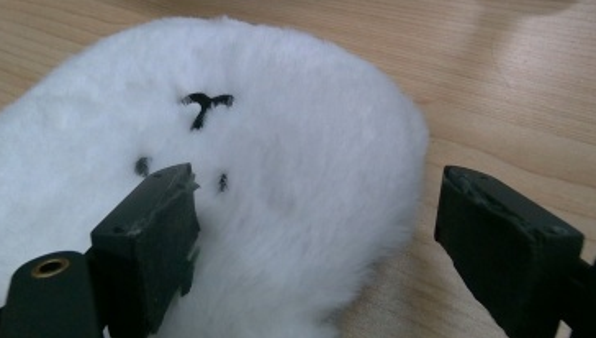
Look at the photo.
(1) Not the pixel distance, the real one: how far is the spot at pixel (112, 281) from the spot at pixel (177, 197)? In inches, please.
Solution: They're about 0.9 inches apart.
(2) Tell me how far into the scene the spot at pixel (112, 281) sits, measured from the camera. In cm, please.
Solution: 6.4 centimetres or so.
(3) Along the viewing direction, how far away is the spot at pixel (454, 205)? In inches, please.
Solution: That's 3.4 inches.
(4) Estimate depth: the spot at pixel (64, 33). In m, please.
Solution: Roughly 0.186 metres from the viewpoint.
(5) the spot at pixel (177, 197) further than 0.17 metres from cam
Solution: No
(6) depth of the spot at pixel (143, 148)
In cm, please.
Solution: Approximately 10.6 centimetres.
